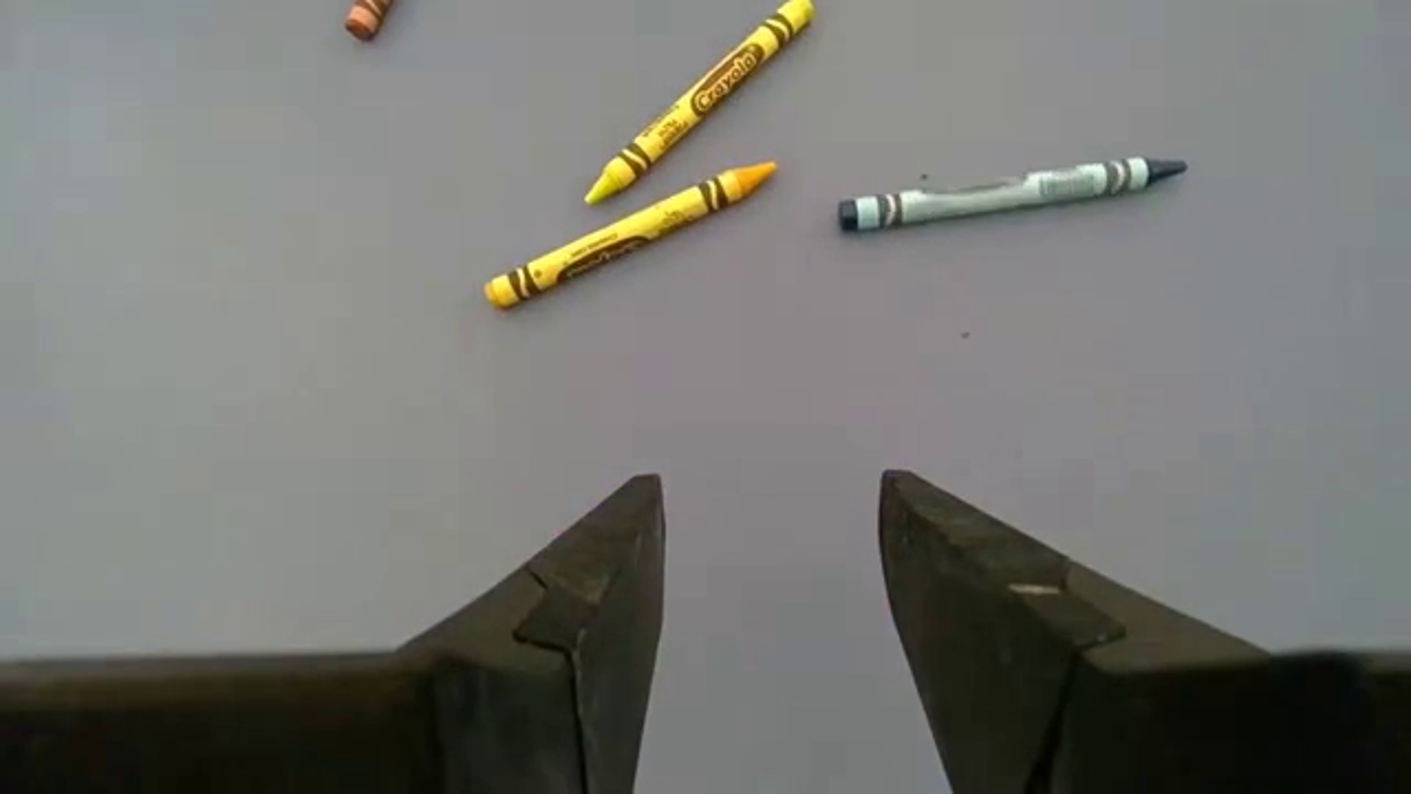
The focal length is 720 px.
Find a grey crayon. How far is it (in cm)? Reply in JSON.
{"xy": [1008, 192], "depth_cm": 19.7}
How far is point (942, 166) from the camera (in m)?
0.204
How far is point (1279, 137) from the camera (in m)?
0.192
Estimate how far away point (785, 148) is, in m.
0.212
